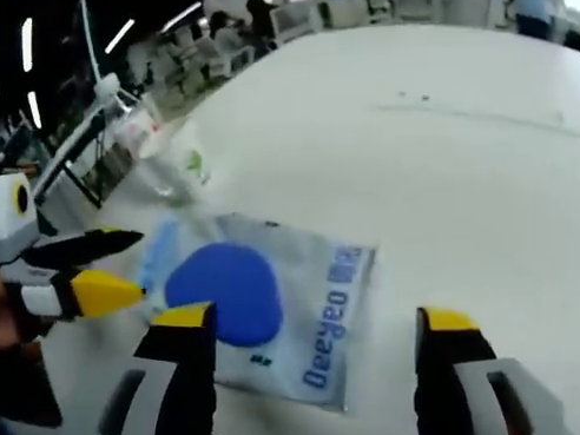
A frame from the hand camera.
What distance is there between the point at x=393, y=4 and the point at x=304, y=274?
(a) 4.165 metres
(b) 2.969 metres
(b)
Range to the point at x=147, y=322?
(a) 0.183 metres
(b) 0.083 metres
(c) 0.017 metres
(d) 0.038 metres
(a)
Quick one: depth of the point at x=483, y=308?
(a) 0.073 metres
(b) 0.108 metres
(b)
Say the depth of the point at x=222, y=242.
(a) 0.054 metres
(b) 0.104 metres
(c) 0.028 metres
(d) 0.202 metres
(d)
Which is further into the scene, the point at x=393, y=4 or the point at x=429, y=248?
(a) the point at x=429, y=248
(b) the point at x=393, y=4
(b)
